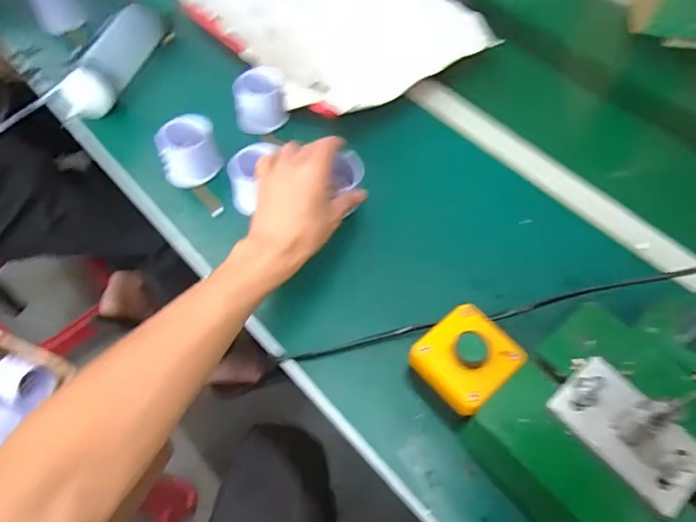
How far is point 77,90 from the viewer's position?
1.888 ft

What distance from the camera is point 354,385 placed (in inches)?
17.95

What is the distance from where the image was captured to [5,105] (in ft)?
2.433

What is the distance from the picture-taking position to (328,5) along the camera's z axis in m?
0.706

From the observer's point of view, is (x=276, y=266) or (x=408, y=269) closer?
(x=276, y=266)

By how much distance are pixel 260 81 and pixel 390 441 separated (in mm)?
419

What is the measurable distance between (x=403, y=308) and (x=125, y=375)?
0.894 ft

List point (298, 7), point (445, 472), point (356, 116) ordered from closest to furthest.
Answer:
point (445, 472) < point (356, 116) < point (298, 7)

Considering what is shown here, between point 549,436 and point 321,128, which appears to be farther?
point 321,128

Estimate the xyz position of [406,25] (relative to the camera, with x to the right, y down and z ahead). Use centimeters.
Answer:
(8.1, -32.2, 69.1)

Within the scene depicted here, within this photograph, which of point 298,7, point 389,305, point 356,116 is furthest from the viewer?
point 298,7

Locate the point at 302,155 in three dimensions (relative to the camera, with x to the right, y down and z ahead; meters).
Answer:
(-0.042, -0.096, 0.460)

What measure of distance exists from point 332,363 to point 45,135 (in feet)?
2.023

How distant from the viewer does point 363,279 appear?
20.65 inches

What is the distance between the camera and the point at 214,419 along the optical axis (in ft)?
3.597

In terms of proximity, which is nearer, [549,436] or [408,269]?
[549,436]

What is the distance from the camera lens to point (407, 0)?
70.6 centimetres

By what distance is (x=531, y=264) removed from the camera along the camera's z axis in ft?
1.690

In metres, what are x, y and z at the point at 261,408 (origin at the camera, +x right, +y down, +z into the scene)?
(-0.197, 0.336, 1.147)

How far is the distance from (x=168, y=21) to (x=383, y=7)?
294 mm

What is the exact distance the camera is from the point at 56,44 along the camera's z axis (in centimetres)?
68.2

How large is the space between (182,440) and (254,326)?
70.9cm

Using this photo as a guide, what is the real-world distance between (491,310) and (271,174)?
9.71 inches
